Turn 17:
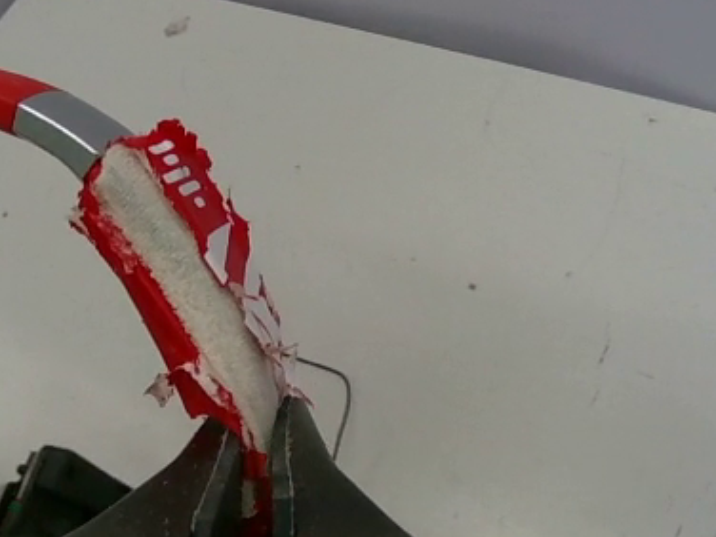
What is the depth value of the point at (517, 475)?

52.6 cm

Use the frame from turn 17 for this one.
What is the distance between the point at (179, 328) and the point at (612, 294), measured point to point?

51.4 cm

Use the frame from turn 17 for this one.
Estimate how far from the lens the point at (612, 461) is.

51.7 cm

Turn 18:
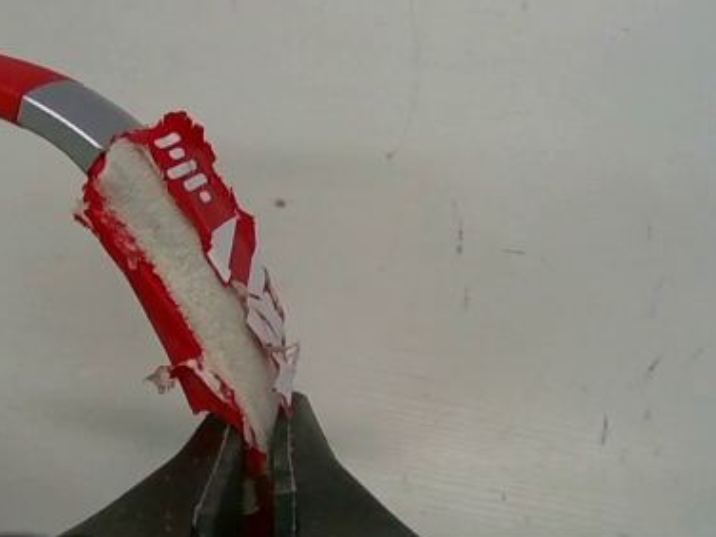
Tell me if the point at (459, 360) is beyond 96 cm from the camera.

no

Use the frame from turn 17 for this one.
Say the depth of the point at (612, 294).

57.7 cm

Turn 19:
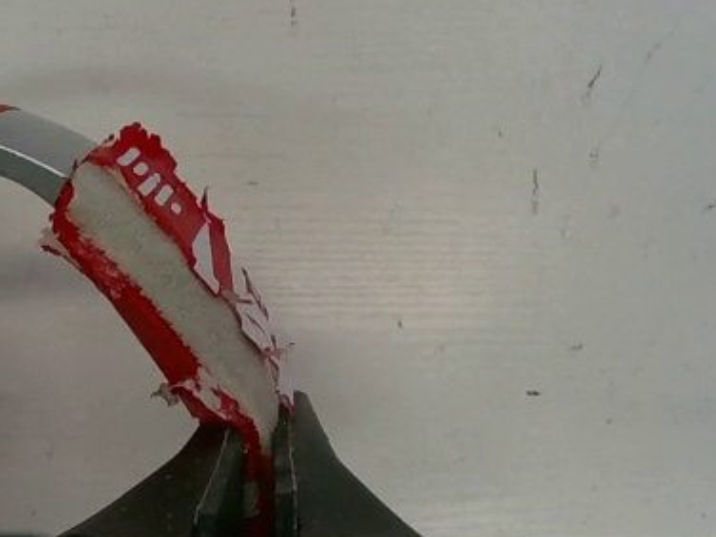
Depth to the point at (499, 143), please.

26.4 cm

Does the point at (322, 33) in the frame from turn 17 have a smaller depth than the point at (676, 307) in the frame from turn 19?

no

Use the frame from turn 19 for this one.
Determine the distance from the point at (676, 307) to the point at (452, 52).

11.7 cm

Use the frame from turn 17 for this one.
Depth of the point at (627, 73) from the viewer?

65.1 cm

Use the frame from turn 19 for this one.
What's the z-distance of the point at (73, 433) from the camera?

23.9 cm

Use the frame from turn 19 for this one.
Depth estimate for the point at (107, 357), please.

24.2 cm

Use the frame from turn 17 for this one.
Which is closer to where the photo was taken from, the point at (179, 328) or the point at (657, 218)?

the point at (179, 328)

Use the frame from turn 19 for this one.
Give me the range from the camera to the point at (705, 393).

26.3 cm

